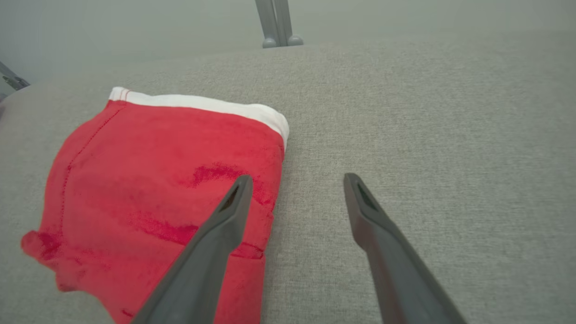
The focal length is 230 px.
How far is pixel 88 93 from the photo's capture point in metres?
0.322

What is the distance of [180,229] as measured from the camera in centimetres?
13.4

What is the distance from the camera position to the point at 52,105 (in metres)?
0.321

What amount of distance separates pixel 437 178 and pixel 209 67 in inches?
11.74

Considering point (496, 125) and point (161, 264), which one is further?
point (496, 125)

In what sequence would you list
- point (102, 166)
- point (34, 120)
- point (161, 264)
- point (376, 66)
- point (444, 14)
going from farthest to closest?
point (444, 14), point (34, 120), point (376, 66), point (102, 166), point (161, 264)

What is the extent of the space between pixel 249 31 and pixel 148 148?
1.779ft

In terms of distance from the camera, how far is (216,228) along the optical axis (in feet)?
0.254

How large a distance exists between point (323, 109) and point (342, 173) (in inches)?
2.98

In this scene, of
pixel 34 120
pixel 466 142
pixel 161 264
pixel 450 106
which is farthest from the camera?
pixel 34 120

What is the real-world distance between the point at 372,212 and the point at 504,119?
20.1 centimetres

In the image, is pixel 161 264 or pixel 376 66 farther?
pixel 376 66

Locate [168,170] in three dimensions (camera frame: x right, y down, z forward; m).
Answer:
(-0.077, 0.006, 0.147)

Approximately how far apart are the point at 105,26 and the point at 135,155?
28.20 inches

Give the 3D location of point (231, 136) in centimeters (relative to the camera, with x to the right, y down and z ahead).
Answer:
(-4.1, -1.8, 16.2)

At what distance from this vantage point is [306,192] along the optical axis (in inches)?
7.00

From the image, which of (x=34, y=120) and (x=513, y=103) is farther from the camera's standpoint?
(x=34, y=120)

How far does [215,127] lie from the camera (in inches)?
6.48

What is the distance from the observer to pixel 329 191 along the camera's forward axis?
0.575 feet

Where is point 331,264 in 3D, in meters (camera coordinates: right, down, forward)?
(0.029, 0.067, 0.149)

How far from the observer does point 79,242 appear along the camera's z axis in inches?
5.37

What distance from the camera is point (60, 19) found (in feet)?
1.977

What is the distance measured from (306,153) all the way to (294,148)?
12mm
